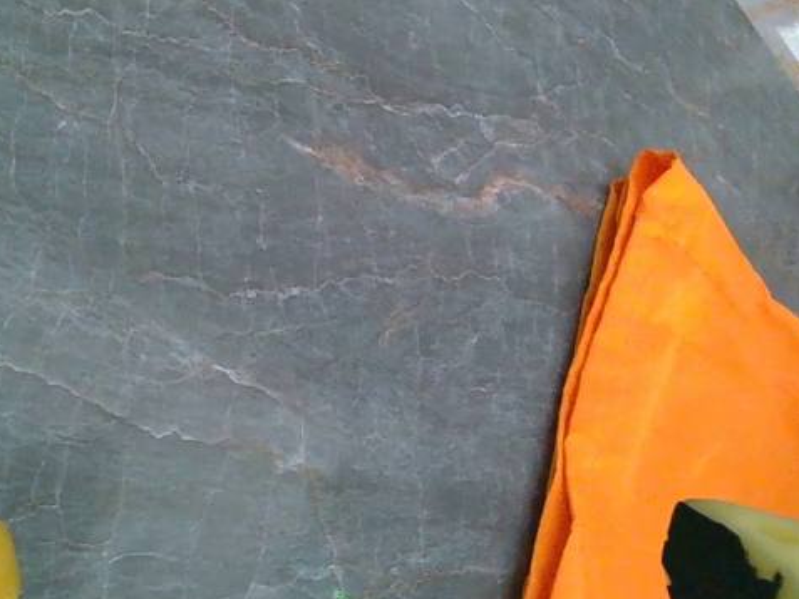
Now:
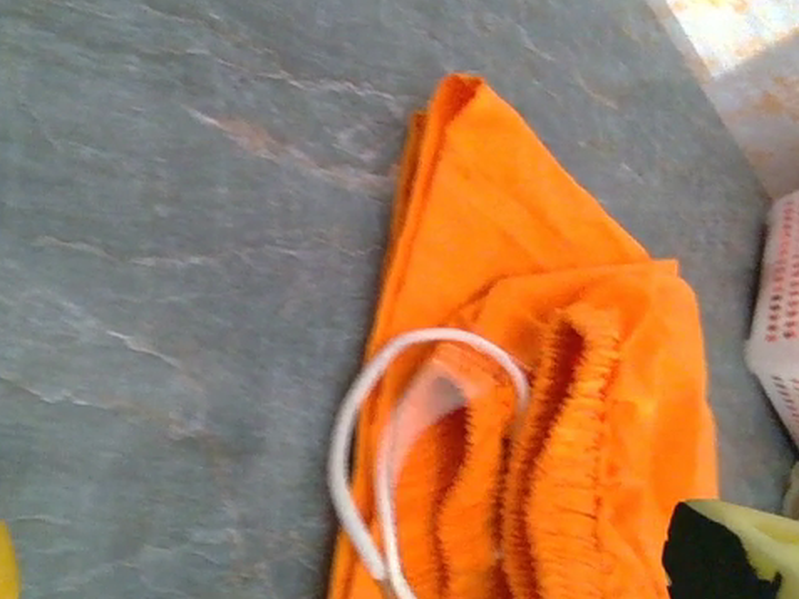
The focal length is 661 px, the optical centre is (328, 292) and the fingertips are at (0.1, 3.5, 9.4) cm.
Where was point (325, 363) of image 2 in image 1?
[423, 394]
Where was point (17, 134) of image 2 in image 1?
[126, 171]
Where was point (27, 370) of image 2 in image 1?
[137, 406]
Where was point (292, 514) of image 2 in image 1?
[391, 550]
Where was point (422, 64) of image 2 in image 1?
[513, 82]
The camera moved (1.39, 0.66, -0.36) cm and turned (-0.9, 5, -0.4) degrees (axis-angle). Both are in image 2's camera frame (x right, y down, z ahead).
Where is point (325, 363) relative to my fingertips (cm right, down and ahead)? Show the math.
Match in image 1: (423, 394)
Lens distortion: small
Without the rotation = (423, 394) rotated by (0.9, -5, 0.4) degrees = (364, 383)
Disparity in x = 364 - 325 = 39 px
Pixels from centre = 364 - 328 = 36 px
Depth = (focal length × move right - pixels from centre × move ahead) / disparity = (661 × 1.39 - 36 × (-0.36)) / 39 = (918.79 - (-12.96)) / 39 = 931.75 / 39 = 23.9 cm
Right of the camera = (x - centre x) × depth / focal length = (325 - 328) × 23.9 / 661 = -0.1 cm
Down from the camera = (y - centre y) × depth / focal length = (363 - 292) × 23.9 / 661 = 2.6 cm
Offset = (right, down, depth) - fingertips = (-0.1, 2.6, 23.9) - (0.1, 3.5, 9.4) = (-0.2, -0.9, 14.5) cm
Would the fingertips close on that exact spot? no
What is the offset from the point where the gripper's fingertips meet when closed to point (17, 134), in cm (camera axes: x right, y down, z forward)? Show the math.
Match in image 1: (126, 171)
Lens distortion: small
Without the rotation = (126, 171) rotated by (0.9, -5, 0.4) degrees = (61, 155)
Disparity in x = 61 - 17 = 44 px
Pixels from centre = 61 - 328 = -267 px
Depth = (focal length × move right - pixels from centre × move ahead) / disparity = (661 × 1.39 - (-267) × (-0.36)) / 44 = (918.79 - 96.12) / 44 = 822.67 / 44 = 18.7 cm
Right of the camera = (x - centre x) × depth / focal length = (17 - 328) × 18.7 / 661 = -8.8 cm
Down from the camera = (y - centre y) × depth / focal length = (134 - 292) × 18.7 / 661 = -4.5 cm
Offset = (right, down, depth) - fingertips = (-8.8, -4.5, 18.7) - (0.1, 3.5, 9.4) = (-8.9, -8.0, 9.3) cm
Would the fingertips close on that exact spot? no
